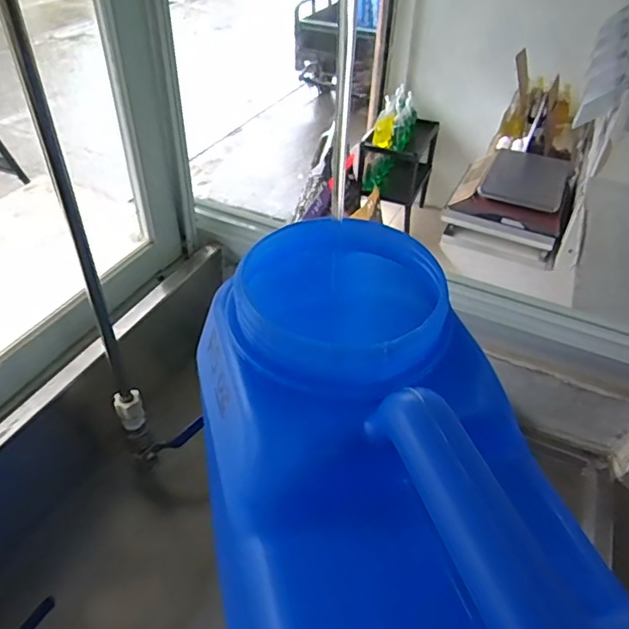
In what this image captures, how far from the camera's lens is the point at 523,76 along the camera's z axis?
1815 millimetres

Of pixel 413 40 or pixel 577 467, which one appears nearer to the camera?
pixel 577 467

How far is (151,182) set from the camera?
0.673m

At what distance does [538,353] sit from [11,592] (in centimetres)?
62.7

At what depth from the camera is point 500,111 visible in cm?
209.8

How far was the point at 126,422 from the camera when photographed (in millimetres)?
586

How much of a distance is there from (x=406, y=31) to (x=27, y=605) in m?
2.184

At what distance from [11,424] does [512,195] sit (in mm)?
1237

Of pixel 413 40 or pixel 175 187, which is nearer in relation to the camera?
pixel 175 187

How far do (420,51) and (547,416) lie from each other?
187.8 centimetres

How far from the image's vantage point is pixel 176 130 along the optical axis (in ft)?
2.179

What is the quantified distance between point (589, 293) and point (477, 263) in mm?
579

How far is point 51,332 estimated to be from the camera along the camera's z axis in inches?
23.82

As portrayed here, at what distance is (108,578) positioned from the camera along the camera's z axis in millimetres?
580

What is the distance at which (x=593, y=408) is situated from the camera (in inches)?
24.76

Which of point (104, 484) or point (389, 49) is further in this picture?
point (389, 49)

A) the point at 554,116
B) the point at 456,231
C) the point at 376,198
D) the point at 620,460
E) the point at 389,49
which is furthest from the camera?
the point at 389,49

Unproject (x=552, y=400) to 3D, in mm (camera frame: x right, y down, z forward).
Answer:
(305, 110, 651)

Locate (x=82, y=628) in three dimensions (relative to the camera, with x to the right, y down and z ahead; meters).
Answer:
(-0.234, 0.319, 0.551)

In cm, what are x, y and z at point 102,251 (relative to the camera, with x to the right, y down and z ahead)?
(-31.6, -9.6, 80.5)

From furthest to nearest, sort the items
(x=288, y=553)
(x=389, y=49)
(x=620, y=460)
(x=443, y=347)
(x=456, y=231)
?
1. (x=389, y=49)
2. (x=456, y=231)
3. (x=620, y=460)
4. (x=443, y=347)
5. (x=288, y=553)

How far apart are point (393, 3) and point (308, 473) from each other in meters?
2.227

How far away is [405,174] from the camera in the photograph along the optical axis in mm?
2243
